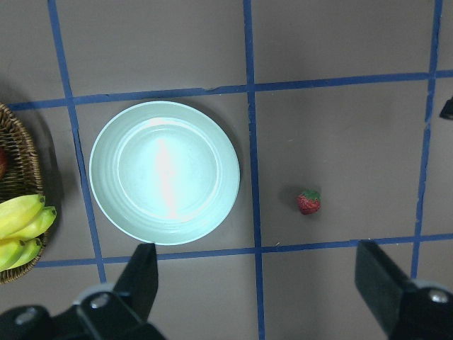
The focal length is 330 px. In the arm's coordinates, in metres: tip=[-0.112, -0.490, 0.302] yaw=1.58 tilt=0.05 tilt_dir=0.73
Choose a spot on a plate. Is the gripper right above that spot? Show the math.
Plate: pixel (164, 166)
Going straight down, the gripper lands at: (238, 144)
Gap right in the image: about -0.102 m
Gap up in the image: about -0.026 m
Image right, in the arm's axes = (cos(yaw), sin(yaw)) = (cos(1.58), sin(1.58)) = (-0.009, 1.000)
Image up, in the arm's axes = (-sin(yaw), cos(yaw)) = (-1.000, -0.009)
Move = gap right * image right + gap up * image up = -0.102 * (-0.009, 1.000) + (-0.026) * (-1.000, -0.009) = (0.027, -0.102) m
Target = tip + move = (-0.112, -0.490) + (0.027, -0.102) = (-0.085, -0.592) m
Distance to move = sqrt(0.027^2 + (-0.102)^2) = 0.106 m
Lined up (within 0.02 m)? 0.106 >= 0.02, so no
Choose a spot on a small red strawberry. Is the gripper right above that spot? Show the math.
Small red strawberry: pixel (308, 200)
Going straight down, the gripper lands at: (238, 144)
Gap right in the image: about 0.093 m
Gap up in the image: about -0.074 m
Image right, in the arm's axes = (cos(yaw), sin(yaw)) = (cos(1.58), sin(1.58)) = (-0.009, 1.000)
Image up, in the arm's axes = (-sin(yaw), cos(yaw)) = (-1.000, -0.009)
Move = gap right * image right + gap up * image up = 0.093 * (-0.009, 1.000) + (-0.074) * (-1.000, -0.009) = (0.073, 0.094) m
Target = tip + move = (-0.112, -0.490) + (0.073, 0.094) = (-0.039, -0.396) m
Distance to move = sqrt(0.073^2 + 0.094^2) = 0.119 m
Lined up (within 0.02 m)? 0.119 >= 0.02, so no
